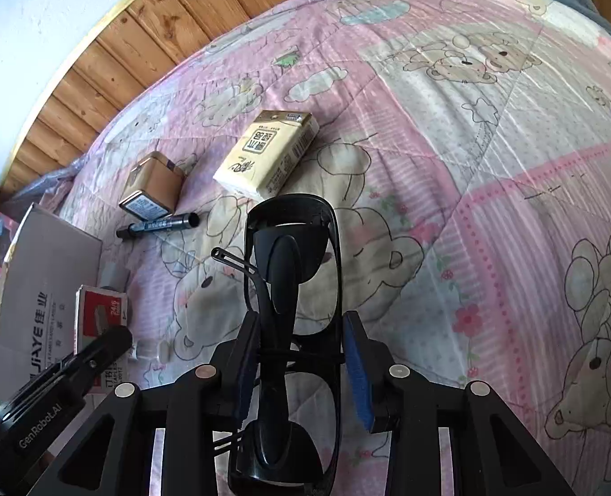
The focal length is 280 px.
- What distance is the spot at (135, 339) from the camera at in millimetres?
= 204
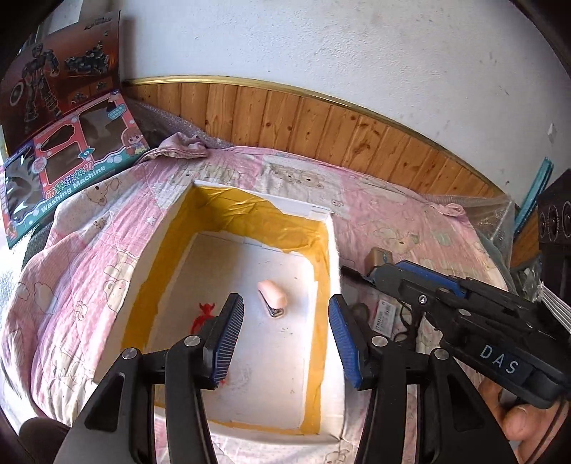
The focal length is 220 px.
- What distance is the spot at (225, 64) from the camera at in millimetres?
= 454
